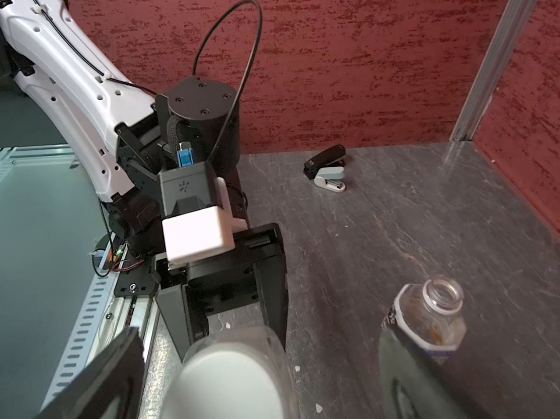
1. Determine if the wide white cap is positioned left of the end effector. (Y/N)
Y.
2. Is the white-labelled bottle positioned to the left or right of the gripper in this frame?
Measured against the claw, the white-labelled bottle lies right.
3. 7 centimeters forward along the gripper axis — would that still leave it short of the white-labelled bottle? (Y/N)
Y.
